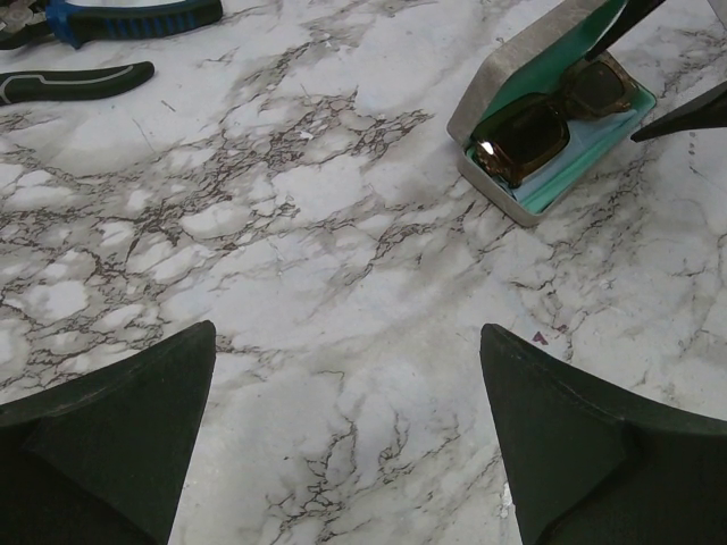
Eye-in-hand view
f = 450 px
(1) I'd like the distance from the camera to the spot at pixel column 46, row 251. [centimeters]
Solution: 24.6
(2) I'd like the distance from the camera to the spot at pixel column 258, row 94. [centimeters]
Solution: 30.4
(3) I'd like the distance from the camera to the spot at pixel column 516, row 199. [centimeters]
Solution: 28.6
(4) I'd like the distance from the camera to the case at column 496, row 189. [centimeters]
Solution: 28.7
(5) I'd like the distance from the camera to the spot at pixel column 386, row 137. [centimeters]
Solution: 30.4
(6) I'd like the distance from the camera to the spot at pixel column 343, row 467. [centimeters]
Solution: 22.4
